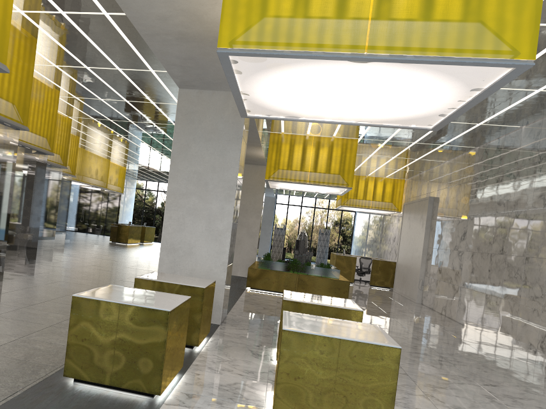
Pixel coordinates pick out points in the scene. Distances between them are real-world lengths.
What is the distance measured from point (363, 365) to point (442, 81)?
331cm

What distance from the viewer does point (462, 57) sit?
5986 millimetres

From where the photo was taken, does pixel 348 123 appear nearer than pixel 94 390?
No

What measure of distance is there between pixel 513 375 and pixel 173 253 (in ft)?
23.9

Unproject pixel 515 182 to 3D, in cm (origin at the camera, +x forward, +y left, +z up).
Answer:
(1673, -642, 56)

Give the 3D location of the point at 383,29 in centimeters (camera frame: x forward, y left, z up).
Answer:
(600, -108, 177)

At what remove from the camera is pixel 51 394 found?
604 centimetres

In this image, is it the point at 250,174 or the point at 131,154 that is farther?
the point at 131,154

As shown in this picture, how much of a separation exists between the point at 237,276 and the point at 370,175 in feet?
32.1

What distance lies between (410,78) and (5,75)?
7729mm

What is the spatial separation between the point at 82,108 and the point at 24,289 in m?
8.07

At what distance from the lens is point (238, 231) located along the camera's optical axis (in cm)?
2635

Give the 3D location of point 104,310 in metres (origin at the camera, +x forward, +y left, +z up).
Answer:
(6.49, 2.08, -1.32)

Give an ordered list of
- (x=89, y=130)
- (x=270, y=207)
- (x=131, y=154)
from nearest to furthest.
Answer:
(x=89, y=130), (x=131, y=154), (x=270, y=207)

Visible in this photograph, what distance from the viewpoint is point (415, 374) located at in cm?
1052

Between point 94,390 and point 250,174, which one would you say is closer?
point 94,390

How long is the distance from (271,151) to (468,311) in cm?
829

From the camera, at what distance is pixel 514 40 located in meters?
5.97

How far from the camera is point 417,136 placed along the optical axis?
62.8ft

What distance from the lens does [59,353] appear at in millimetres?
7818

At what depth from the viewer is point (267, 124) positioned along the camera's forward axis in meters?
19.1

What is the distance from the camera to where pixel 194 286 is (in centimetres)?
947

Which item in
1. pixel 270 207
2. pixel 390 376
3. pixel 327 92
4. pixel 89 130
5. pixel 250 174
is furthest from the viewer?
pixel 270 207
